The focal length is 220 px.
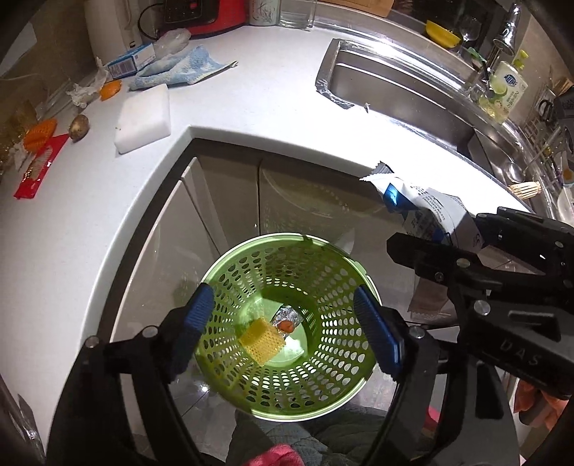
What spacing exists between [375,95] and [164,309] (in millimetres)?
688

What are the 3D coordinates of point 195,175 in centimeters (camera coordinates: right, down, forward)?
(-11.1, -7.3, 25.9)

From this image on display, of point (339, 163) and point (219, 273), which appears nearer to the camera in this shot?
point (339, 163)

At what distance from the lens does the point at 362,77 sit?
46.2cm

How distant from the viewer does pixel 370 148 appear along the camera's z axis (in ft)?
0.64

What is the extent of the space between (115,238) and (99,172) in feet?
0.29

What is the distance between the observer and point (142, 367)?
2.08 inches

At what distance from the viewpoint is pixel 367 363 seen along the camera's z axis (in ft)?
0.83

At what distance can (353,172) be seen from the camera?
0.641 feet

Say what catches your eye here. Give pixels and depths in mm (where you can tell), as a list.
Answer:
- white counter (90, 233)
- green perforated bin (287, 358): 463 mm

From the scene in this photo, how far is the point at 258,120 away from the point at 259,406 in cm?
34.2

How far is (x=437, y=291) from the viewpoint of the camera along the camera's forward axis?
9.7 centimetres

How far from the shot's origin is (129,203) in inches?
5.83

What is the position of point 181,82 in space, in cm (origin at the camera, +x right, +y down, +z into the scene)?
(-13.6, -20.3, 22.3)

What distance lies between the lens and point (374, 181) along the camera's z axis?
0.345ft

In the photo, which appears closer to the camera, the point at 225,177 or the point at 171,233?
the point at 171,233

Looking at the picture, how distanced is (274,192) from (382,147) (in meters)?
0.14

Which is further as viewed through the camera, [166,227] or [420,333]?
[166,227]
